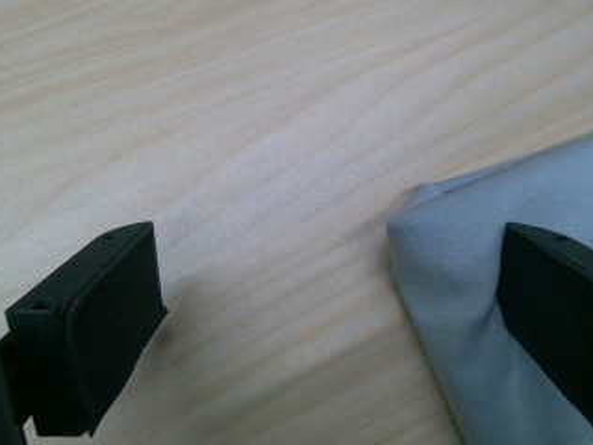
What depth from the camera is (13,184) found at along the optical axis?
116 millimetres

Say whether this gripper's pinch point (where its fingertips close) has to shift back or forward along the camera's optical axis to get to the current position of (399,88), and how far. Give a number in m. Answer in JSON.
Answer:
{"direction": "forward", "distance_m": 0.021}

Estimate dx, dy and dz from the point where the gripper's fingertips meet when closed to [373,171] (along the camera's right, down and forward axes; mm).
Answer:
(15, -23, 9)

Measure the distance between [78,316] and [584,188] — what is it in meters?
0.12

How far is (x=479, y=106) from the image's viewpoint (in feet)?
0.44

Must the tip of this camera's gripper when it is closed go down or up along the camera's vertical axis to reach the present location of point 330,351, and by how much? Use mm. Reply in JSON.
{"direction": "down", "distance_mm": 25}

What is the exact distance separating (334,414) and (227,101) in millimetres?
97

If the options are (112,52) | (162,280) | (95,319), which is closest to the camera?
(95,319)

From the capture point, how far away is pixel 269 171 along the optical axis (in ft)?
0.40

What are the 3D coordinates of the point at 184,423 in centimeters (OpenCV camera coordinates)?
(-2.7, 4.8, 9.5)

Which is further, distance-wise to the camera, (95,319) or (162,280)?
(162,280)

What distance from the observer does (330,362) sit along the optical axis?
0.335 ft

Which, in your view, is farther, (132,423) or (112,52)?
(112,52)

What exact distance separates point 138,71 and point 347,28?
7.4cm

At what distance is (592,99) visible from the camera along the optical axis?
0.14m

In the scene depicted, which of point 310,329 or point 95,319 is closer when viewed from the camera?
point 95,319

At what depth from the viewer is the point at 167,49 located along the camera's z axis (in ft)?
0.45

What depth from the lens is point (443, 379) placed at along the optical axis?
0.09m

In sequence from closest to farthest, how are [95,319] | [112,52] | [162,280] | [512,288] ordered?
[95,319] → [512,288] → [162,280] → [112,52]

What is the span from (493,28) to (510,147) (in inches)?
2.02

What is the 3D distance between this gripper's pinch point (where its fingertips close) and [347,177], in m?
0.02

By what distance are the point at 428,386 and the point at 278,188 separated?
0.07 m

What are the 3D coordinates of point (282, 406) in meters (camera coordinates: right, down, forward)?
(-0.003, 0.045, 0.098)

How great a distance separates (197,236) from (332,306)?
0.04 meters

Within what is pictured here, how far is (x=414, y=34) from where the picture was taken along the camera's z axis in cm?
14.4

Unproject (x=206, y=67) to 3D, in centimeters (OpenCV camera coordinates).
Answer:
(-3.0, -5.2, 13.5)

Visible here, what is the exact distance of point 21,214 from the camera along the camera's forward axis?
0.11 m
